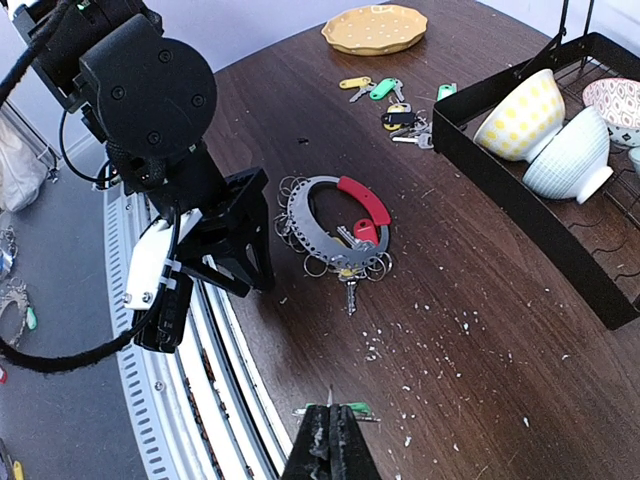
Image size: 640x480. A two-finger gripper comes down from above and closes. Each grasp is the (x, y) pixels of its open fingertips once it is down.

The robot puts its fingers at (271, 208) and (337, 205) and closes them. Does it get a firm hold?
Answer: Yes

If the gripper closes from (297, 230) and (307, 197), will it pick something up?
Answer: No

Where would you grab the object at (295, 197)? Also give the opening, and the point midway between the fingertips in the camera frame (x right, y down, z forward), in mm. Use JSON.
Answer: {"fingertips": [[307, 274], [328, 208]], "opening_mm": 78, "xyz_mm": [-6, 3, 351]}

